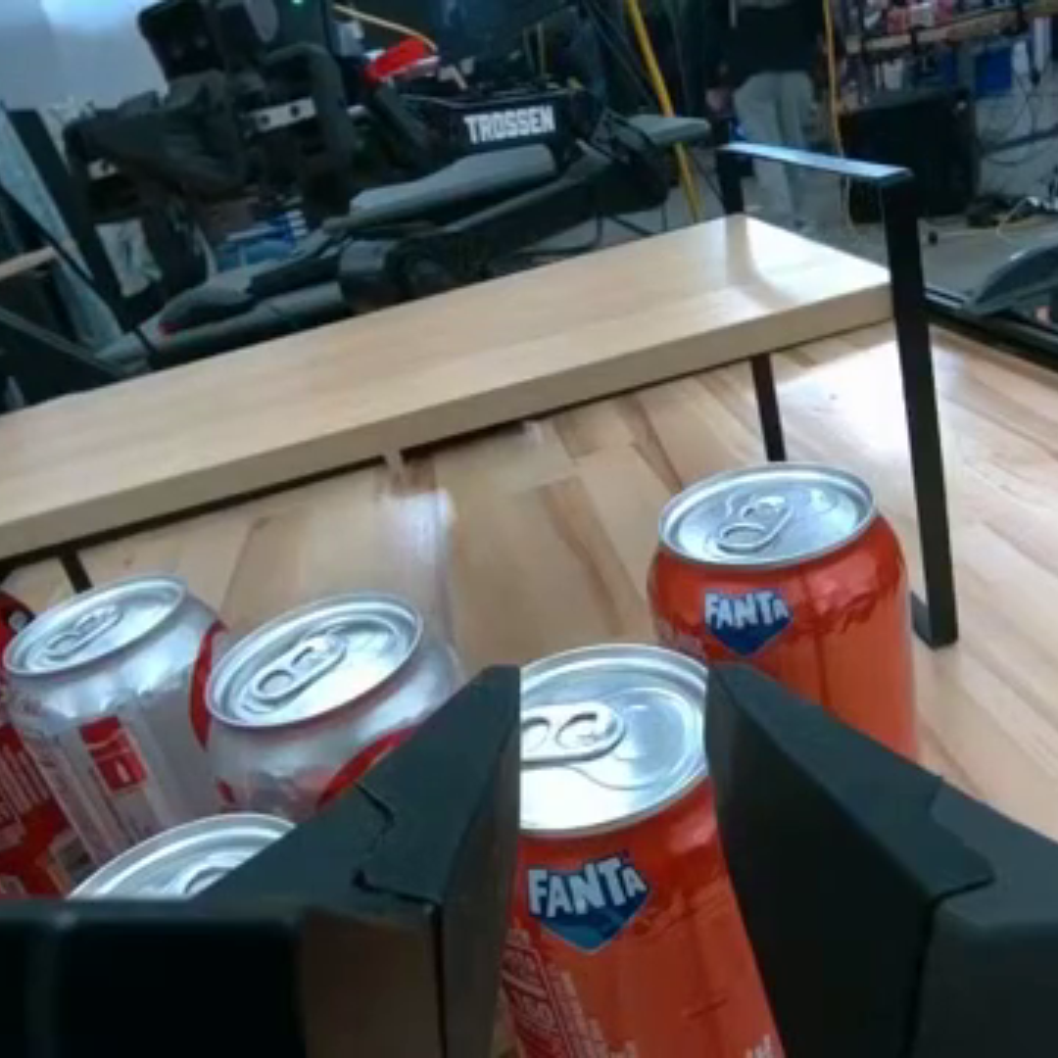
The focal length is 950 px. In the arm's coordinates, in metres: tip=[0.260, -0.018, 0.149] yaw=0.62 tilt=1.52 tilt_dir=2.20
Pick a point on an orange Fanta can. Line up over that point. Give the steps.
Orange Fanta can: at (612, 853)
Going straight down, the gripper lands: below the picture
Gap right in the picture: about -0.010 m
Gap up in the picture: about 0.033 m
Picture right, in the arm's axes = (cos(yaw), sin(yaw)) = (cos(0.62), sin(0.62)) = (0.814, 0.581)
Picture up, in the arm's axes = (-sin(yaw), cos(yaw)) = (-0.581, 0.814)
Move = gap right * picture right + gap up * picture up = -0.010 * (0.814, 0.581) + 0.033 * (-0.581, 0.814) = (-0.027, 0.021) m
Target = tip + move = (0.260, -0.018) + (-0.027, 0.021) = (0.233, 0.003) m
Length of the move = sqrt((-0.027)^2 + 0.021^2) = 0.034 m
Lined up already (within 0.02 m)? 0.034 >= 0.02, so no
